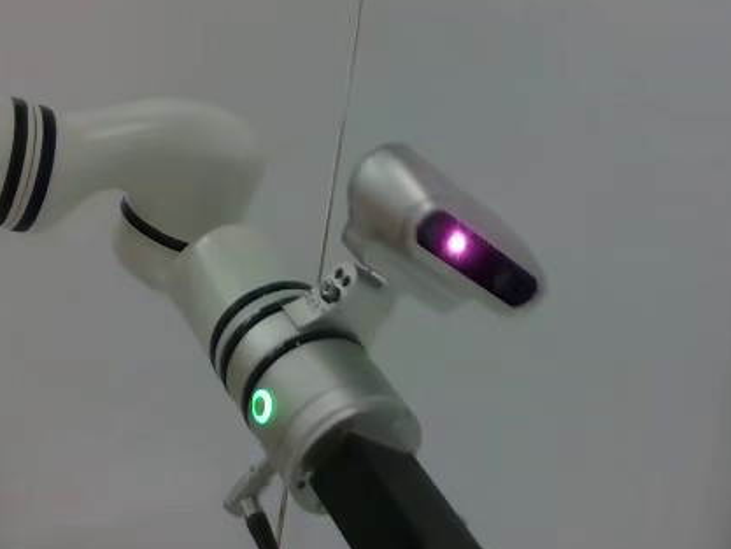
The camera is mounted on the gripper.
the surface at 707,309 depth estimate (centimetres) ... 81.0
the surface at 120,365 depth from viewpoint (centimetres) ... 73.4
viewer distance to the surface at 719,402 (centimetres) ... 82.0
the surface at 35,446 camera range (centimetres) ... 73.2
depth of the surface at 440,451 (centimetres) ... 78.3
